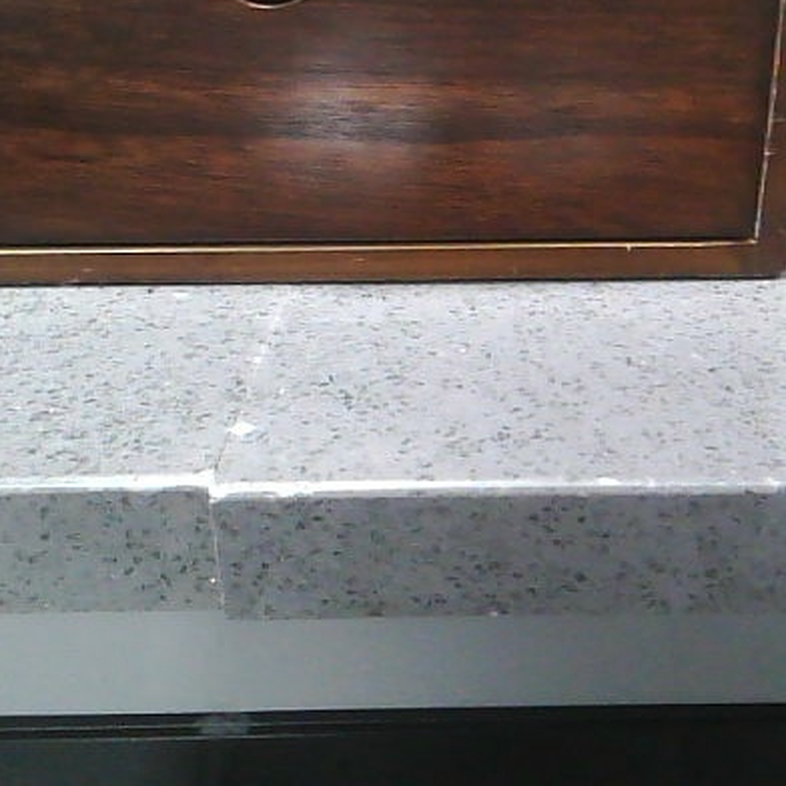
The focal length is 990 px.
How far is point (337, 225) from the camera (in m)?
0.341
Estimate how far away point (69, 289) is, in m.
0.346
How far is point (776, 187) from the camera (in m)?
0.333
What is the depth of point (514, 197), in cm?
33.7
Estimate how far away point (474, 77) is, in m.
0.322
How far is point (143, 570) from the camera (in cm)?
25.0
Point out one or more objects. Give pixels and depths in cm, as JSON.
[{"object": "dark wooden drawer cabinet", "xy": [596, 57], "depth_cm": 31.8}]
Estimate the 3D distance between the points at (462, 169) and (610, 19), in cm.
6.8
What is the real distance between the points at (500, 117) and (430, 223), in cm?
4.4
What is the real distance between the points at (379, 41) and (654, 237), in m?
0.114
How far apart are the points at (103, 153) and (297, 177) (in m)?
0.065
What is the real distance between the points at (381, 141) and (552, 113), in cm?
5.7
